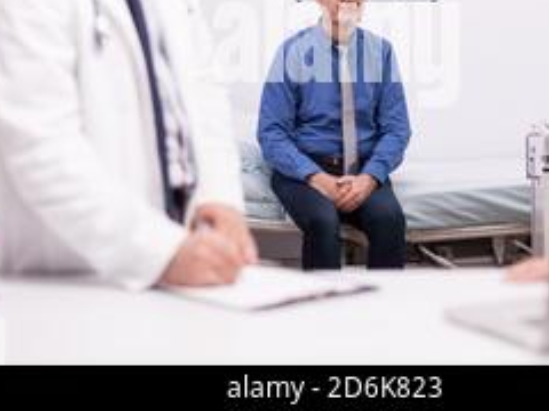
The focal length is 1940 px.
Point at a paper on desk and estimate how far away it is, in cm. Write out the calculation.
Location: (273, 288)
Edge pixels: (174, 293), (374, 286)
Apparent span = sqrt((374 - 174)^2 + (293 - 286)^2) = 200 px
Real span ≈ 27.3 cm
Depth = focal length * real span / apparent span = 1940 * 27.3 / 200 = 264.8 cm
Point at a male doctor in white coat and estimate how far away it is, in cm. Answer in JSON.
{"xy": [99, 60], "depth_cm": 273.6}
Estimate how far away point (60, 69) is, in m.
2.69
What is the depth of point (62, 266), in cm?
277.5
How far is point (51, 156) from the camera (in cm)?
265.7
